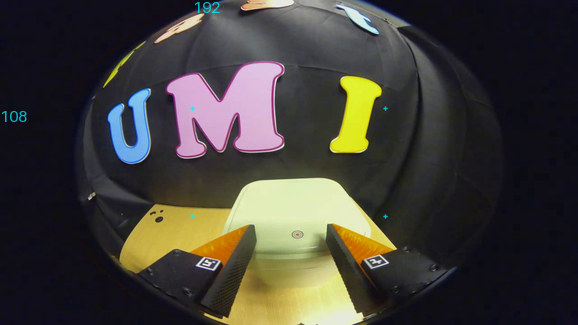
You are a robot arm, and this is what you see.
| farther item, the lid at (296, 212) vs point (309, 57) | Point (309, 57). |
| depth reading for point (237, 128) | 384 mm. |
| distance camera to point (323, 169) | 513 mm. |
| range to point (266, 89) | 336 mm. |
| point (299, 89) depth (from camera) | 349 mm. |
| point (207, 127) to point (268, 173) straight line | 260 mm. |
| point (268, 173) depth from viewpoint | 487 mm. |
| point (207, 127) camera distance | 360 mm. |
